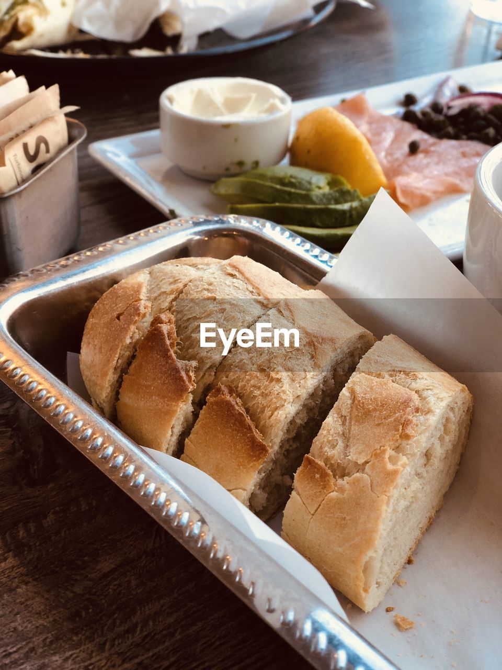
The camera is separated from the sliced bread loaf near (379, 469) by 35 cm.
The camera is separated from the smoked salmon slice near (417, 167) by 57 cm.
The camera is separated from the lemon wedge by 54 cm.
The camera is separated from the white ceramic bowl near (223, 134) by 53 cm.
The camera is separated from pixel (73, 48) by 65 cm.
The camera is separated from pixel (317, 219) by 50 cm.
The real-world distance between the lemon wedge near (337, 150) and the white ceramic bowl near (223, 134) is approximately 6 cm.
